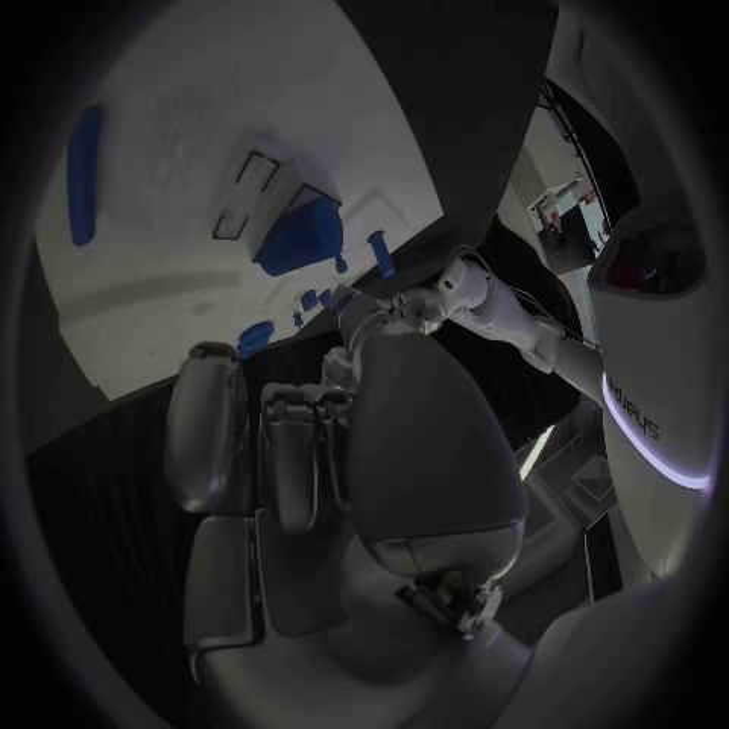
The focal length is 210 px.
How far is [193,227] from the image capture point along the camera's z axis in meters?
0.090

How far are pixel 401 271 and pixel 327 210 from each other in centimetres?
35.9

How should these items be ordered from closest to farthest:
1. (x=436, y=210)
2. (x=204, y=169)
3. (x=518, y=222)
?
(x=204, y=169), (x=436, y=210), (x=518, y=222)

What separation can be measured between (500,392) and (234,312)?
1407 millimetres

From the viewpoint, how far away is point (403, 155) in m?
0.127

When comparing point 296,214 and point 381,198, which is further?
point 381,198

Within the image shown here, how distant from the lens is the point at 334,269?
0.256 m

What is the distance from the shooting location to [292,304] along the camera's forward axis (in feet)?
0.967

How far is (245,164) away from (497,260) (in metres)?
1.369

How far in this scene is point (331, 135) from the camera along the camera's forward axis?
90mm

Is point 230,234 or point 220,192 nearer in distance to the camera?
point 220,192

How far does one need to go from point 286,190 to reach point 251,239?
40 millimetres

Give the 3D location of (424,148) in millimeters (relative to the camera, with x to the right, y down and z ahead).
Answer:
(53, -142, 126)

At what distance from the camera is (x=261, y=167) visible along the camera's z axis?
7.7 centimetres

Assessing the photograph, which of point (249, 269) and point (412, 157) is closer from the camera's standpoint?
point (412, 157)

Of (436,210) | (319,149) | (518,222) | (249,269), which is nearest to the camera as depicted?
(319,149)

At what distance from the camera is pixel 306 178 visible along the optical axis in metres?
0.095

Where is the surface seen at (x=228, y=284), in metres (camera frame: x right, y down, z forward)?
(-0.122, -0.060, 0.163)

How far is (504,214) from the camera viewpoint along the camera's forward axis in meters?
1.016

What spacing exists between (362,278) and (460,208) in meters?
0.194

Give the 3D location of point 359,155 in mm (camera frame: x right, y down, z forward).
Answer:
(0, -116, 113)

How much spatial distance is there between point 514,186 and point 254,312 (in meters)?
1.704

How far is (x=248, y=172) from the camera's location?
7.5 cm
